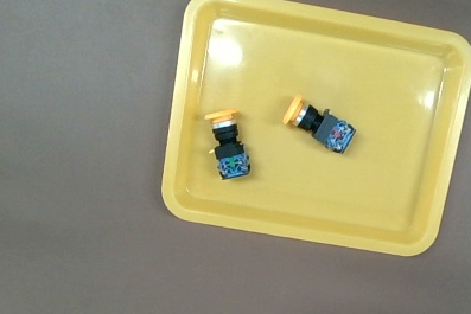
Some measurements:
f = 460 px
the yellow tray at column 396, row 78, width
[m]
roughly 0.333 meters
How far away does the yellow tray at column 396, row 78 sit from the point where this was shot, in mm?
roughly 550 millimeters
